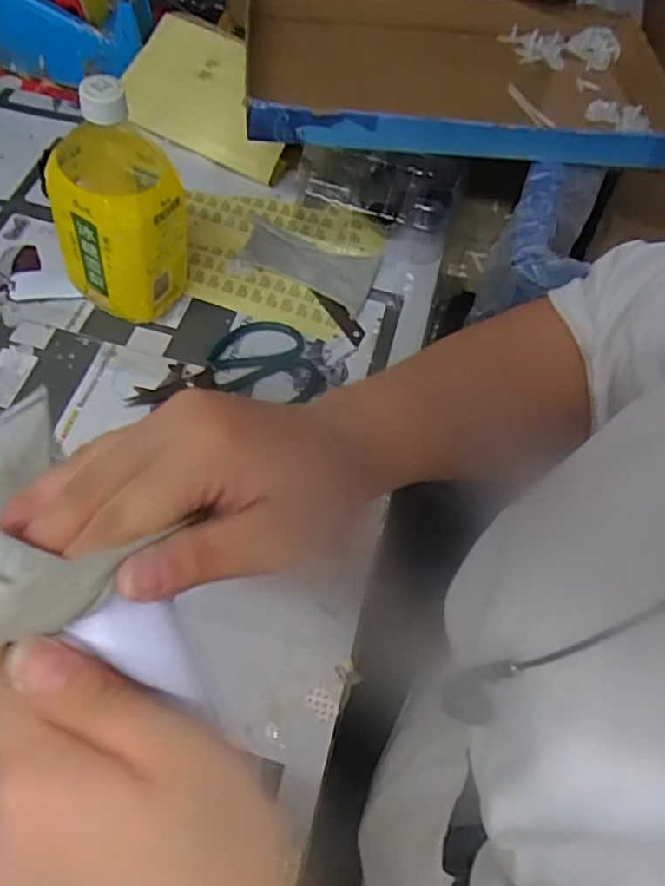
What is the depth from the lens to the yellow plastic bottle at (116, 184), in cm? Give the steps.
Opposite edges: (88, 76), (152, 323)
Physical size across the line of sight ≈ 20.5 cm
Apparent size = √((152 - 88)² + (323 - 76)²) = 255 px
Focal length ≈ 630 px
Distance = focal length × physical size / apparent size = 630 × 20.5 / 255 = 50.6 cm
